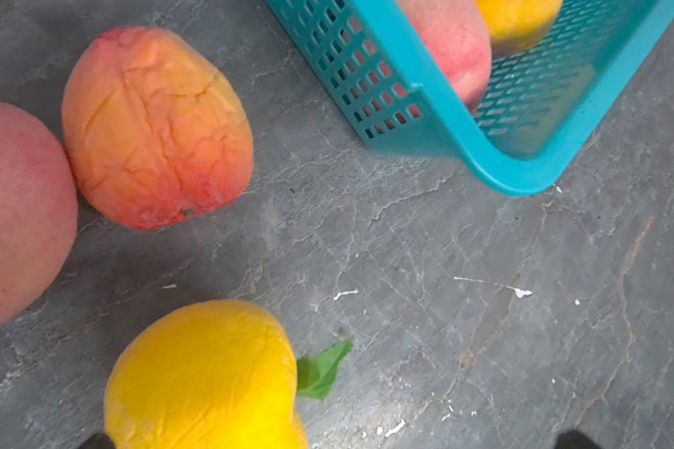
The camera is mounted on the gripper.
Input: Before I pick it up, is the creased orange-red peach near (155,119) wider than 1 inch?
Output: yes
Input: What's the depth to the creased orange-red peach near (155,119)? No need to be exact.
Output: 6 inches
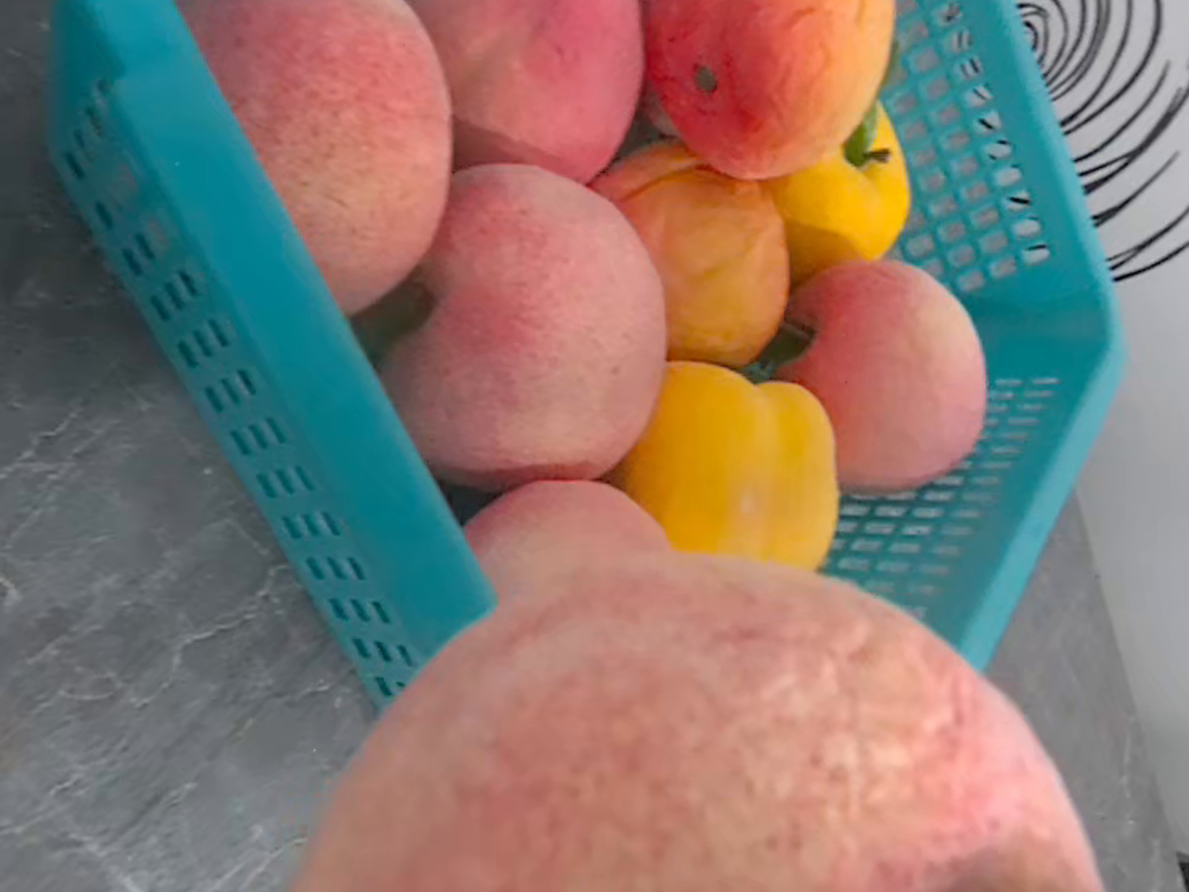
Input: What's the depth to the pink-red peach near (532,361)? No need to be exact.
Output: 10 inches
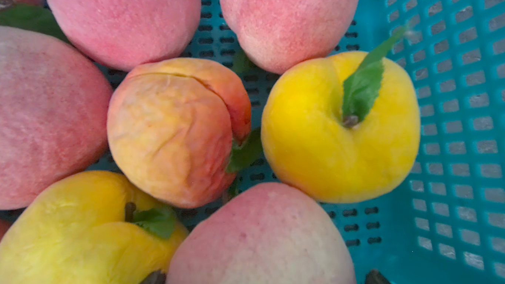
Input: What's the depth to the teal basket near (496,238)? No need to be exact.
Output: 5 inches
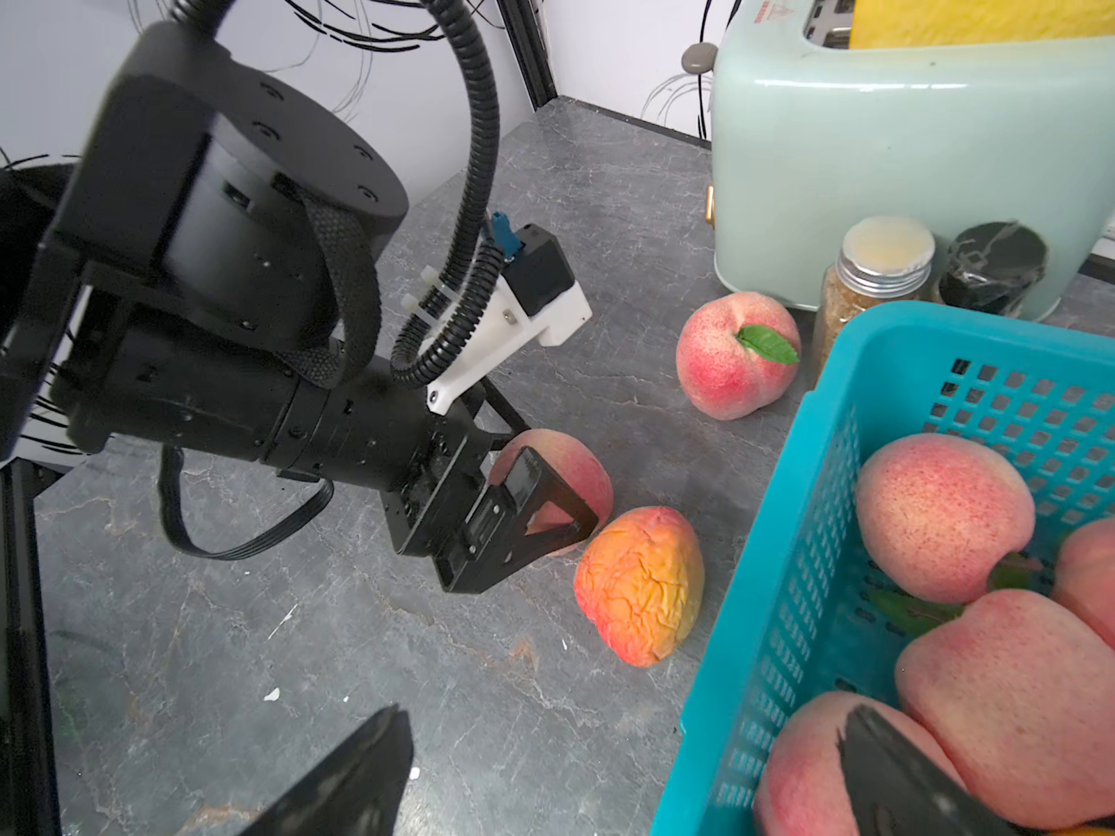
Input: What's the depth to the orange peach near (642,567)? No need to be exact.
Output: 9 inches
